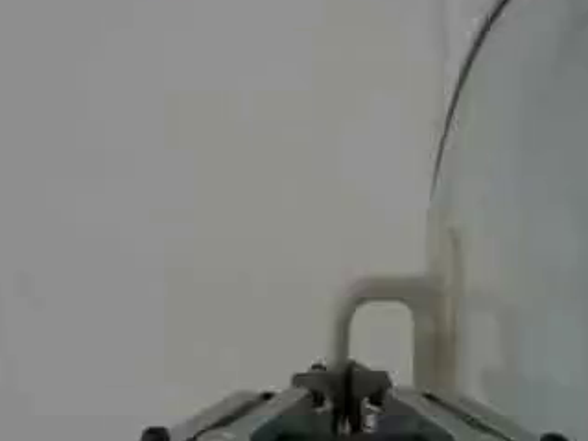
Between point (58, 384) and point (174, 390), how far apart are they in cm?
11.0

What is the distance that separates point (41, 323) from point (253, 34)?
33.5 centimetres

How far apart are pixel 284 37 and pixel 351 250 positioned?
0.20 m

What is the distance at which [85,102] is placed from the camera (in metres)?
0.57

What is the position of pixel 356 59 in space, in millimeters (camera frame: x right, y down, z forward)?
(58, -147, 559)

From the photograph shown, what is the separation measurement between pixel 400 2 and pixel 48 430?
517 mm

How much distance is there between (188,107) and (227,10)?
9.7 centimetres

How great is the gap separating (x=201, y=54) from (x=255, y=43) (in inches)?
1.99

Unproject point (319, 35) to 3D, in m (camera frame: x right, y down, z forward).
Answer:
(0.024, -0.170, 0.560)

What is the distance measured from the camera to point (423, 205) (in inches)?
22.01

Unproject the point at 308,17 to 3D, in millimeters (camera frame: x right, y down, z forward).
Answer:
(14, -187, 561)

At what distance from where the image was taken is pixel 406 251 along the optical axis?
1.839 ft

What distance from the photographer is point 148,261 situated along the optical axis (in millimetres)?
570

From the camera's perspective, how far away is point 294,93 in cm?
56.2

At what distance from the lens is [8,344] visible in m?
0.57

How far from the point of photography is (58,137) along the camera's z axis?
0.57m

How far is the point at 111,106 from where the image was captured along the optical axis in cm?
56.8

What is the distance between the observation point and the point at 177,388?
0.57 meters
